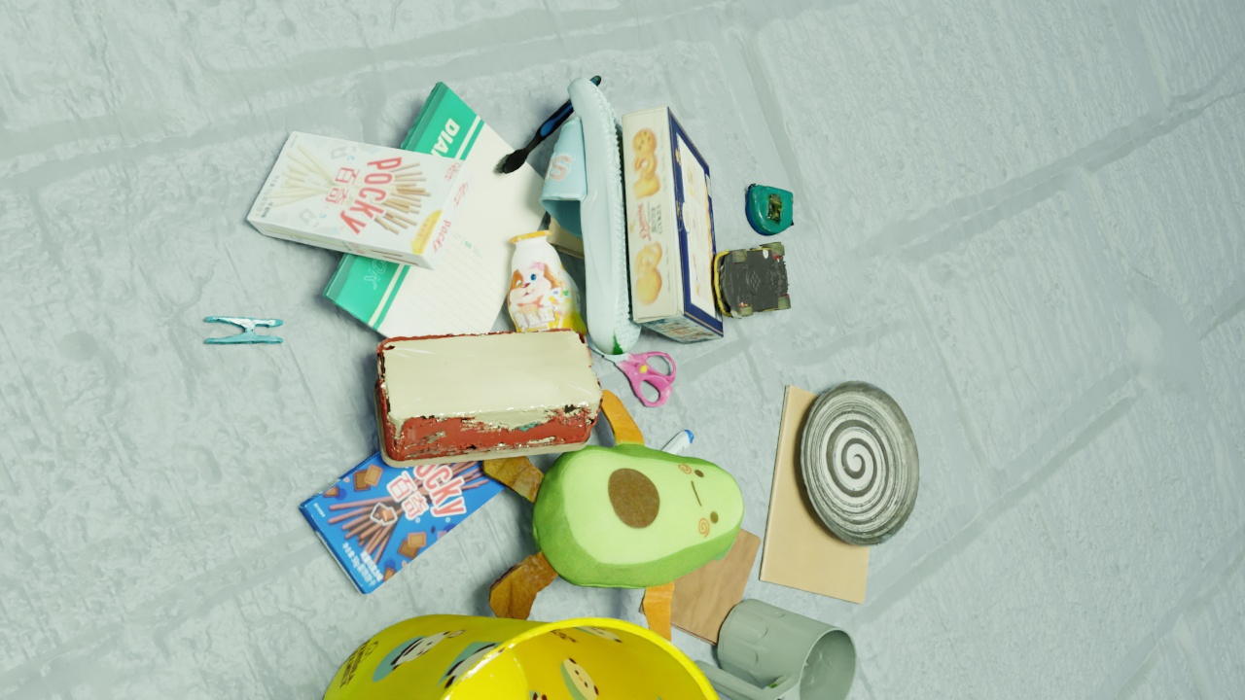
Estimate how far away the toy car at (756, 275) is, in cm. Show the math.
Opposite edges: (714, 287), (787, 274)
Physical size ≈ 7.4 cm
Size in pixels = √((787 - 714)² + (287 - 274)²) = 74 px
Focal length ≈ 890 px
Distance from the camera = focal length · physical size / size in pixels = 890 · 7.4 / 74 = 89.0 cm
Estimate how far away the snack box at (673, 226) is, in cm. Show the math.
Opposite edges: (658, 108), (679, 342)
Physical size ≈ 21.5 cm
Size in pixels = √((679 - 658)² + (342 - 108)²) = 235 px
Distance from the camera = focal length · physical size / size in pixels = 890 · 21.5 / 235 = 81.4 cm
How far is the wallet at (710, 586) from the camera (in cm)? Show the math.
Opposite edges: (745, 529), (685, 632)
Physical size ≈ 11.4 cm
Size in pixels = √((745 - 685)² + (632 - 529)²) = 119 px
Distance from the camera = focal length · physical size / size in pixels = 890 · 11.4 / 119 = 85.3 cm
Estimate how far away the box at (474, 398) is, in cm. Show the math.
Opposite edges: (376, 406), (602, 390)
Physical size ≈ 17.8 cm
Size in pixels = √((602 - 376)² + (406 - 390)²) = 227 px
Distance from the camera = focal length · physical size / size in pixels = 890 · 17.8 / 227 = 69.8 cm
